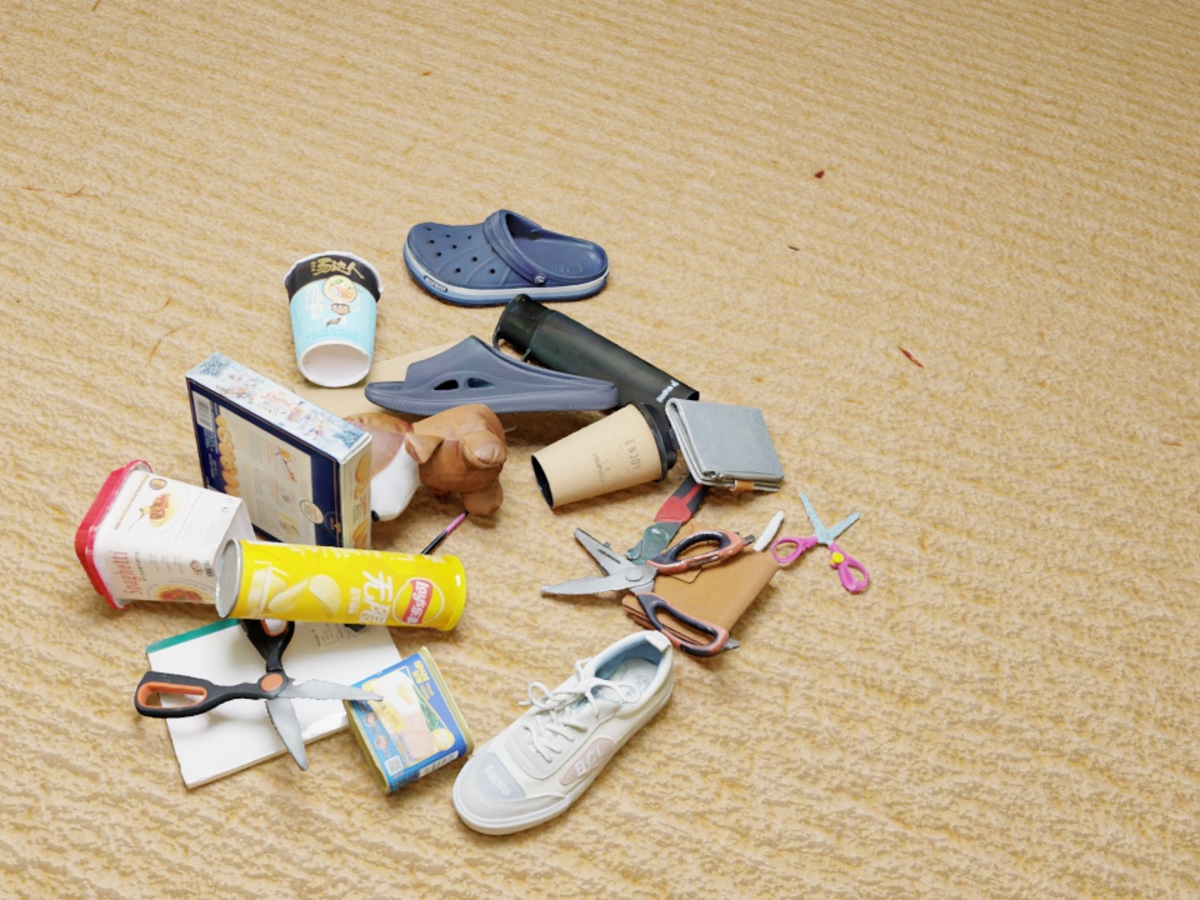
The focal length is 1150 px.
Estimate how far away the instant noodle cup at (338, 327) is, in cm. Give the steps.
Opposite edges: (332, 250), (332, 387)
Physical size parallel to the image plane ≈ 15.1 cm
Size in pixels = 387 - 250 = 137 px
Depth = focal length · physical size / size in pixels = 1150 · 15.1 / 137 = 126.8 cm
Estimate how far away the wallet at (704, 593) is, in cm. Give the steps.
Opposite edges: (781, 512), (700, 657)
Physical size parallel to the image plane ≈ 16.4 cm
Size in pixels = √((781 - 700)² + (657 - 512)²) = 166 px
Depth = focal length · physical size / size in pixels = 1150 · 16.4 / 166 = 113.6 cm
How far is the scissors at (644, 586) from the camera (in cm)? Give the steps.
Opposite edges: (574, 530), (752, 602)
Physical size parallel to the image plane ≈ 18.6 cm
Size in pixels = √((752 - 574)² + (602 - 530)²) = 192 px
Depth = focal length · physical size / size in pixels = 1150 · 18.6 / 192 = 111.4 cm
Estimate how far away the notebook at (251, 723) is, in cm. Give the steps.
Opposite edges: (167, 727), (396, 646)
Physical size parallel to the image plane ≈ 22.2 cm
Size in pixels = √((396 - 167)² + (727 - 646)²) = 243 px
Depth = focal length · physical size / size in pixels = 1150 · 22.2 / 243 = 105.1 cm
